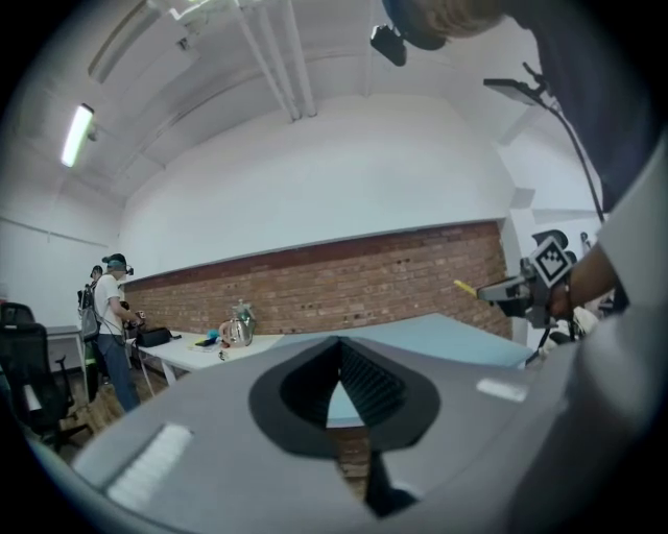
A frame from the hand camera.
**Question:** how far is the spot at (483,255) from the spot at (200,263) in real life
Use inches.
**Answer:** 100.2 in

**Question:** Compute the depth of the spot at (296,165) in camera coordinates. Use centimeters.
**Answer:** 115.3 cm

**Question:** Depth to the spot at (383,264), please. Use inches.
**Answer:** 46.4 in

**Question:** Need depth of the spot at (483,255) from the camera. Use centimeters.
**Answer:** 114.8 cm

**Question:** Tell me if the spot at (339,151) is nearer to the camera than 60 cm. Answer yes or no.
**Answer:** no

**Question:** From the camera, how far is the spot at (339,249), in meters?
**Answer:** 1.207 m

